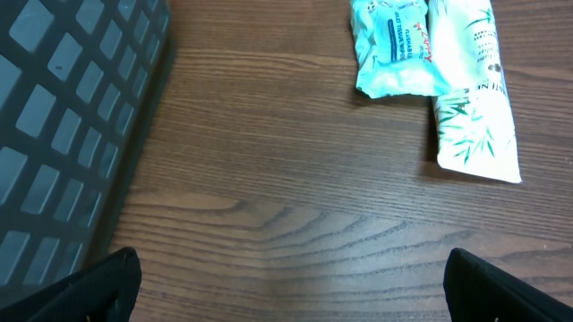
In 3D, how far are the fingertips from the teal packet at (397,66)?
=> 21.0cm.
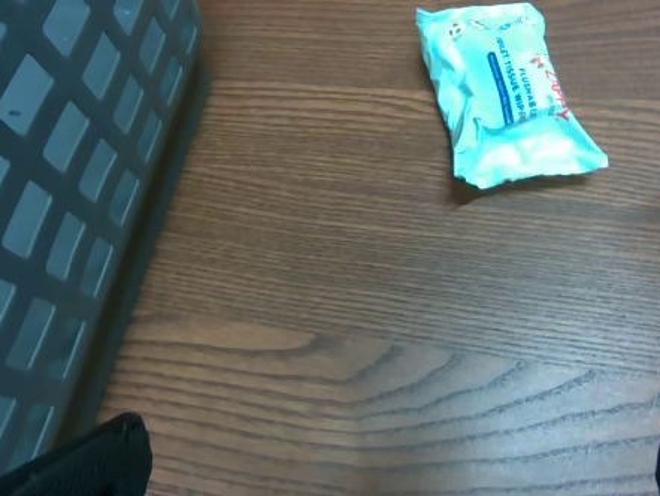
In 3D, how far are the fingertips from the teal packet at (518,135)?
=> 19.7cm.
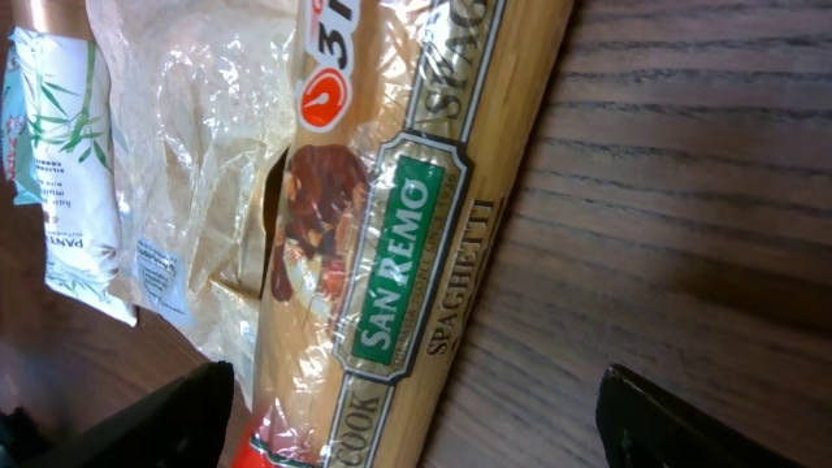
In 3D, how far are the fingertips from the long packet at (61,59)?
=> 25.0cm.
